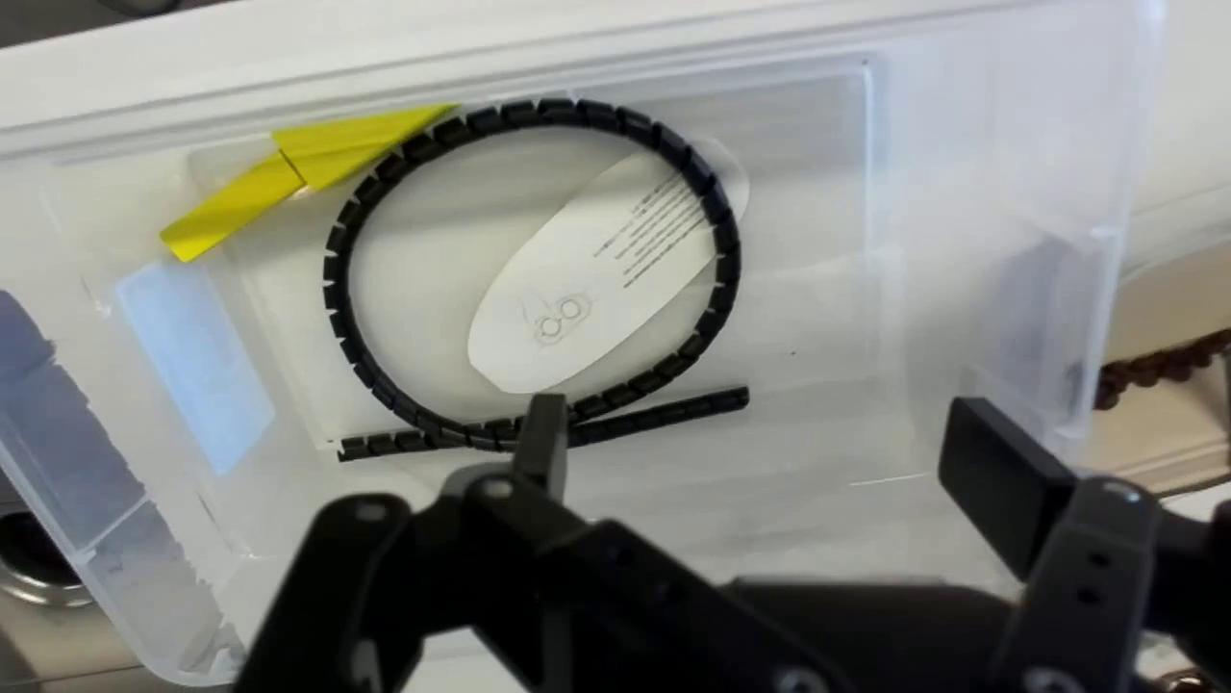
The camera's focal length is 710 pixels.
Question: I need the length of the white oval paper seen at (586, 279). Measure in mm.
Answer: roughly 126 millimetres

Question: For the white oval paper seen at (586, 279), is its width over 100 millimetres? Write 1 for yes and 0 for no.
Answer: 0

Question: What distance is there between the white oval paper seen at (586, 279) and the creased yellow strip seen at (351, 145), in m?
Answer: roughly 0.107 metres

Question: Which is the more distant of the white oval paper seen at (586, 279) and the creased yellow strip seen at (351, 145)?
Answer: the white oval paper

